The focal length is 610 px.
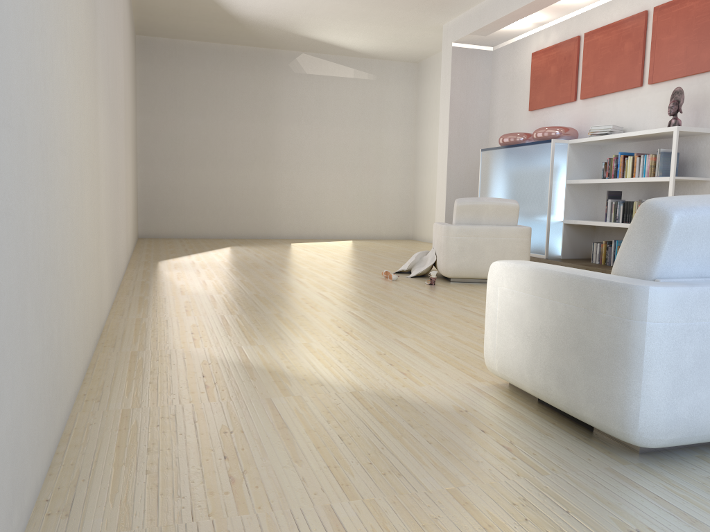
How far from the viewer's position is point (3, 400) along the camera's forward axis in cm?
128

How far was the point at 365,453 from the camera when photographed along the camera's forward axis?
1.96 meters

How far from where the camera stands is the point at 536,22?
27.1 feet

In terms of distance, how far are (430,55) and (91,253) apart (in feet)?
32.8

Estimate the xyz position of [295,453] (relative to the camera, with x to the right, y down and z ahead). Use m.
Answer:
(-0.19, 0.59, 1.95)

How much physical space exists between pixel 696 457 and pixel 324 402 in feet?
4.31

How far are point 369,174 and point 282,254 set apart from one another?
4.25m

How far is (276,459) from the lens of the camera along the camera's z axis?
1.90m

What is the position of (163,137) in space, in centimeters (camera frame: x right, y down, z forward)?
(-346, -233, 1114)

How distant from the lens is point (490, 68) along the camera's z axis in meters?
9.67

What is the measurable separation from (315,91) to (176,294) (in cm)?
780

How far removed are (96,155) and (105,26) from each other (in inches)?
47.7

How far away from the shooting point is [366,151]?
12.3 m

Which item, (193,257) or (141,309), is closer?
(141,309)

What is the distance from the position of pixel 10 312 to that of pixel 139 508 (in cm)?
61

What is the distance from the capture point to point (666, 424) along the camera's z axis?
1898mm

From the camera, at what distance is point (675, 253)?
1960 millimetres

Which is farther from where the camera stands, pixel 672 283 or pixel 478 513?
pixel 672 283

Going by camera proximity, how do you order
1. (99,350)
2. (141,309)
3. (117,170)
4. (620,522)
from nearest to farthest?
(620,522), (99,350), (141,309), (117,170)

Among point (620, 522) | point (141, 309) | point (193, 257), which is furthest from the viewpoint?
point (193, 257)

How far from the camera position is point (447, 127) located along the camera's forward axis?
31.5ft

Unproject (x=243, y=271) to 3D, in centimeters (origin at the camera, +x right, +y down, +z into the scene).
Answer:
(-121, 6, 667)
